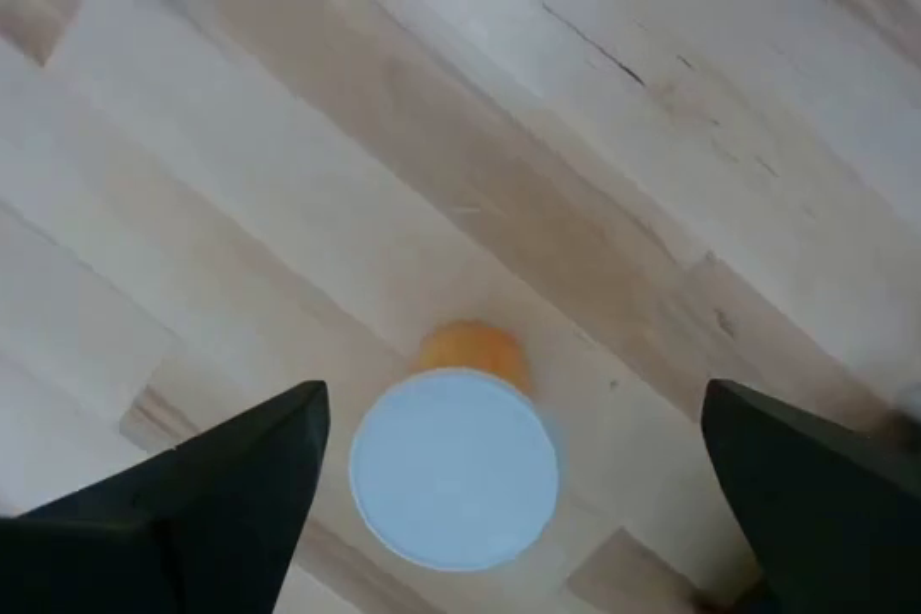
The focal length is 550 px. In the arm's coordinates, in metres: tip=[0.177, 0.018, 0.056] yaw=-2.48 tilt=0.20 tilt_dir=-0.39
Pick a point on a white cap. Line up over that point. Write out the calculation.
White cap: pixel (456, 464)
Where the gripper would land: (521, 400)
Gap right in the picture ≈ -0.013 m
Gap up in the picture ≈ -0.015 m
Picture right, in the arm's axes = (cos(yaw), sin(yaw)) = (cos(-2.48), sin(-2.48)) = (-0.789, -0.614)
Picture up, in the arm's axes = (-sin(yaw), cos(yaw)) = (0.614, -0.789)
Move = gap right * picture right + gap up * picture up = -0.013 * (-0.789, -0.614) + (-0.015) * (0.614, -0.789) = (0.001, 0.020) m
Target = tip + move = (0.177, 0.018) + (0.001, 0.020) = (0.178, 0.038) m
Length of the move = sqrt(0.001^2 + 0.020^2) = 0.02002 m
Lined up to begin with (within 0.02 m)? 0.02002 >= 0.02, so no
